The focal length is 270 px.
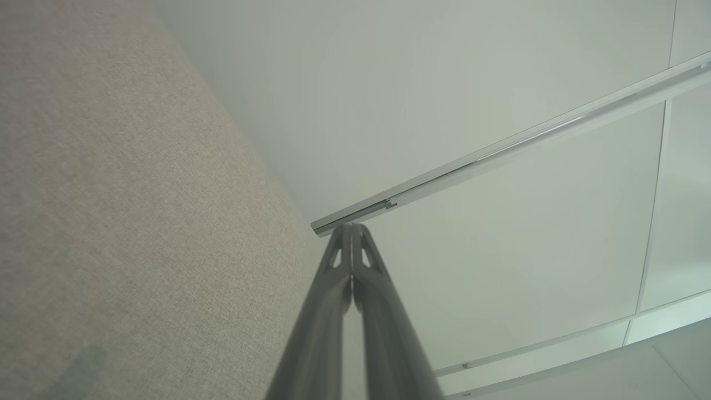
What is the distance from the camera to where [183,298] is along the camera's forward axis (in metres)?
0.187

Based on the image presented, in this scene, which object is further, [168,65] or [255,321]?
[168,65]

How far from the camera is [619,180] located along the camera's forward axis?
0.780 m

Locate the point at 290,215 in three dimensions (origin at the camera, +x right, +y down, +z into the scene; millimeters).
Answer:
(-95, 3, 397)

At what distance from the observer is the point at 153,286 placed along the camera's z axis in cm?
17.1

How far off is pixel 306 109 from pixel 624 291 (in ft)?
4.375

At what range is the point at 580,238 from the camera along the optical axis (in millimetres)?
889

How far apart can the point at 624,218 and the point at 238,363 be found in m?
1.165

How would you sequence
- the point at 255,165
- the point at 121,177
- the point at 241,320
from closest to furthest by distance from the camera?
the point at 121,177 → the point at 241,320 → the point at 255,165

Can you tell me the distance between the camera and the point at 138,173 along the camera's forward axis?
19.0 centimetres

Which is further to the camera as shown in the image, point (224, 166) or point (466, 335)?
point (466, 335)

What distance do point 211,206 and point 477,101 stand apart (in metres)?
0.650

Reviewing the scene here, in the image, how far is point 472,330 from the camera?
1.120m

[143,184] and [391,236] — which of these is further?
[391,236]

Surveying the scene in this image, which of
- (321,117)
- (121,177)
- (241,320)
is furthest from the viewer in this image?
(321,117)

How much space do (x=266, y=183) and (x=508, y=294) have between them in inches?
39.86

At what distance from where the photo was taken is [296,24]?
54.9 centimetres

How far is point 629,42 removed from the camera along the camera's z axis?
58.7cm

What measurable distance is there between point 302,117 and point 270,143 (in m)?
0.106

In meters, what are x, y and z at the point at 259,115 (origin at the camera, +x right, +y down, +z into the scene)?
(-0.230, -0.232, 0.642)

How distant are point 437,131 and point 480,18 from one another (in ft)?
0.820

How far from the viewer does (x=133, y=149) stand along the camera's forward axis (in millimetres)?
194

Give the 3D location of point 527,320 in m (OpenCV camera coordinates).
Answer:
(0.688, 0.433, 1.073)
